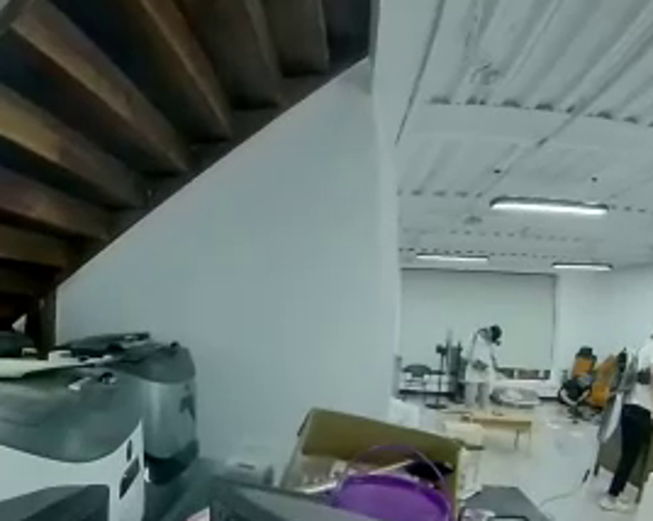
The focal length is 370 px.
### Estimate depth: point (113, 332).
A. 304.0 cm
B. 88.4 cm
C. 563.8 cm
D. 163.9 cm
D.

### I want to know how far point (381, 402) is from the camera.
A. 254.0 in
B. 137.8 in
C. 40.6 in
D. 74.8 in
D.

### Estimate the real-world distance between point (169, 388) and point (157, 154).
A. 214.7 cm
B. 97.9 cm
B.

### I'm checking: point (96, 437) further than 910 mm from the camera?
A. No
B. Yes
A.

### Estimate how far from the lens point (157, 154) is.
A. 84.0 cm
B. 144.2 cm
B.

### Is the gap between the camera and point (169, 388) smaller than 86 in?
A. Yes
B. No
A.

